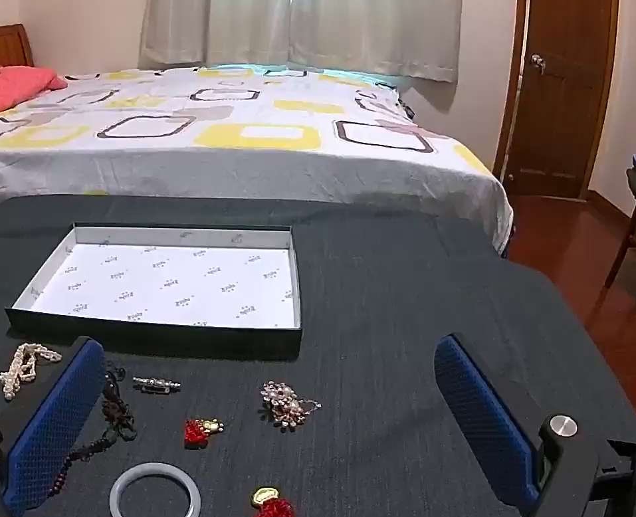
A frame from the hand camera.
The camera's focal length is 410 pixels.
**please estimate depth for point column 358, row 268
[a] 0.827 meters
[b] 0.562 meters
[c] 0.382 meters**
[b] 0.562 meters

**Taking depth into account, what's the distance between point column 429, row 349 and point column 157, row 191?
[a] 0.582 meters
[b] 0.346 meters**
[a] 0.582 meters

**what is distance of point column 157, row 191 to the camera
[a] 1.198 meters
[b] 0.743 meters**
[b] 0.743 meters

